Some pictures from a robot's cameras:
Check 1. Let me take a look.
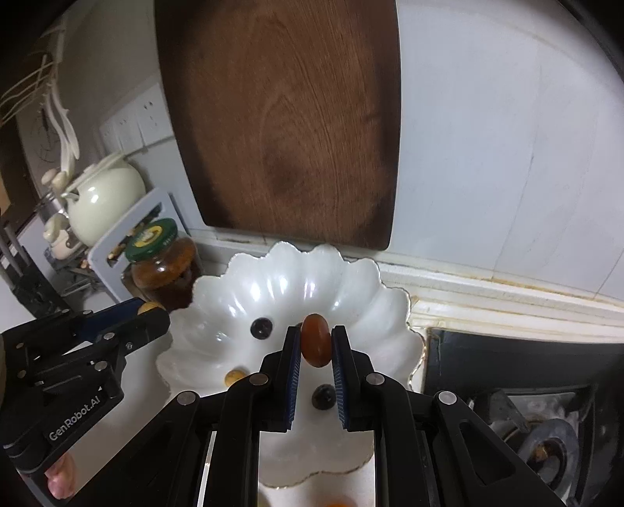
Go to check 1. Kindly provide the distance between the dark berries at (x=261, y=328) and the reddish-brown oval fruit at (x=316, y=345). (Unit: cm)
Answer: 18.3
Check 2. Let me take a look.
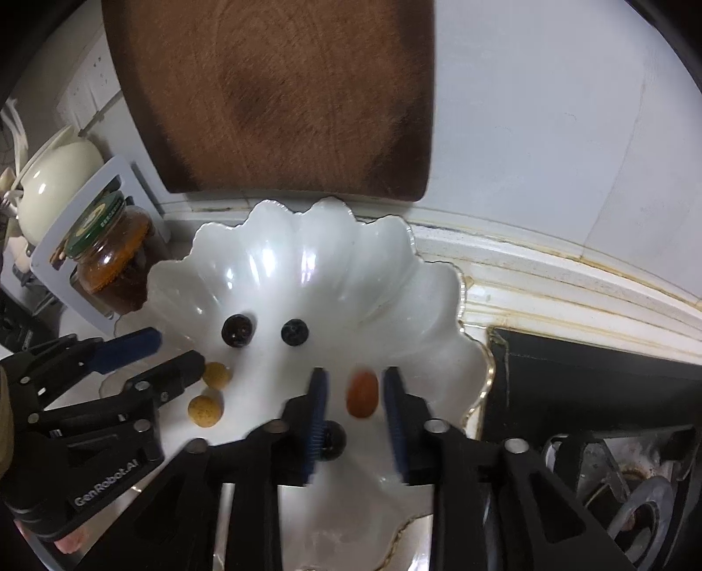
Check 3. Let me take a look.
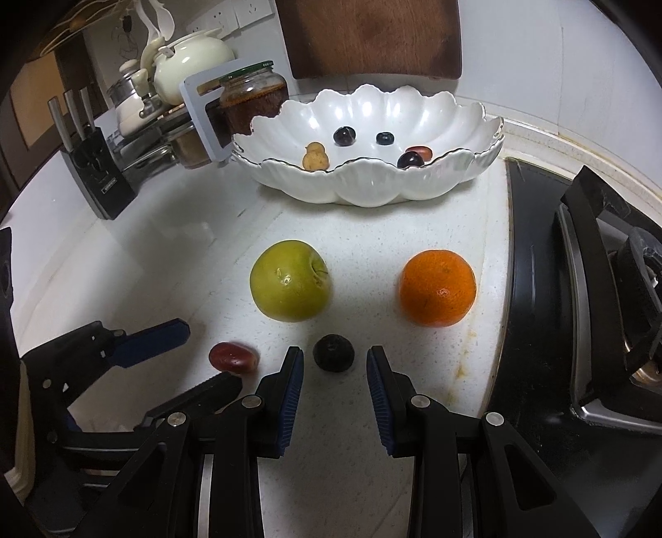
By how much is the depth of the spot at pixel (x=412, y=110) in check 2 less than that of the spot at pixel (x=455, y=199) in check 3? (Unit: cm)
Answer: 9.3
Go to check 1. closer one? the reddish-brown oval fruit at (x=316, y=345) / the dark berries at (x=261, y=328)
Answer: reddish-brown oval fruit
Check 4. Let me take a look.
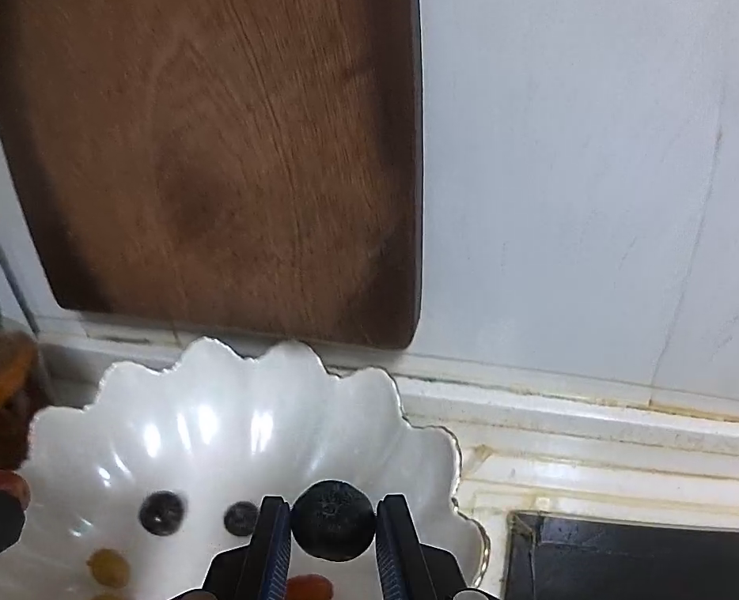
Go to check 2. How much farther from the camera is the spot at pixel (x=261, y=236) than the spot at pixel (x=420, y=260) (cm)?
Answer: 4.7
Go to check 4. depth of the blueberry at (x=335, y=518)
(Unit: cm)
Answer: 11.1
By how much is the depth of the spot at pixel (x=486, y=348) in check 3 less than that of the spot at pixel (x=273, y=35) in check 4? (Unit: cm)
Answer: 5.8
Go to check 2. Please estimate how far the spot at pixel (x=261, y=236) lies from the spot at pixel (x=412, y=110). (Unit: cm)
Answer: 16.9
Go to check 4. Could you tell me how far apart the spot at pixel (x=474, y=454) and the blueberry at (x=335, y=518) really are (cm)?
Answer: 21.5
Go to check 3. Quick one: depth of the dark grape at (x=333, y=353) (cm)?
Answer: 13.2
